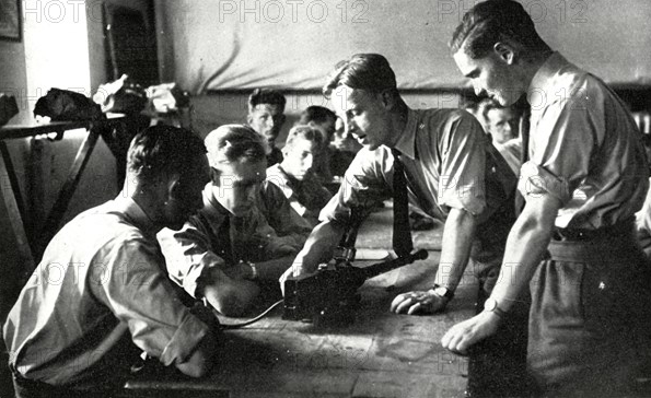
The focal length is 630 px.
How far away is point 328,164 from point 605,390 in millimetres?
2455

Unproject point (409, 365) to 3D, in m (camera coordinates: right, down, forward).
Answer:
(0.17, 0.33, 1.24)

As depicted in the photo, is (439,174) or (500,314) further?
(439,174)

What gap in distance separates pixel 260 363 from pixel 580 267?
0.72 m

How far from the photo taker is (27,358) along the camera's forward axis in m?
1.30

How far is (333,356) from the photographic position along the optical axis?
1.28 meters

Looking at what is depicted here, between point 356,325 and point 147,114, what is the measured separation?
107 inches

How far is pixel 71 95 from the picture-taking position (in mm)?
2819

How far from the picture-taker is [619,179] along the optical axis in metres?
1.37

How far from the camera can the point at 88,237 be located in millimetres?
1269

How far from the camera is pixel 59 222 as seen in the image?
2698 millimetres

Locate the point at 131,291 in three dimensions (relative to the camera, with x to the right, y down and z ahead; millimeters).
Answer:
(-368, 176, 1202)

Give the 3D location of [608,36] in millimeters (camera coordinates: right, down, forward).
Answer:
(1725, -989, 3841)

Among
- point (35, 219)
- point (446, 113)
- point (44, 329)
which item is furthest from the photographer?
point (35, 219)

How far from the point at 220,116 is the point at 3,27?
201 cm

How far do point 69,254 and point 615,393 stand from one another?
3.94ft

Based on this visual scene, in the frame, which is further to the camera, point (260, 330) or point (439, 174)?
point (439, 174)

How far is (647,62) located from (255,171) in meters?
3.12

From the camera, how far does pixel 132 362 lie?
53.1 inches

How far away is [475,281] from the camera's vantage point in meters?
1.90

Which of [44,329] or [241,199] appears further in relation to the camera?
[241,199]

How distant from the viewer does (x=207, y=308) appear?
1349mm

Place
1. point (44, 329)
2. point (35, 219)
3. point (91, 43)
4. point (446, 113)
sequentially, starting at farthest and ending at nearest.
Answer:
point (91, 43) → point (35, 219) → point (446, 113) → point (44, 329)
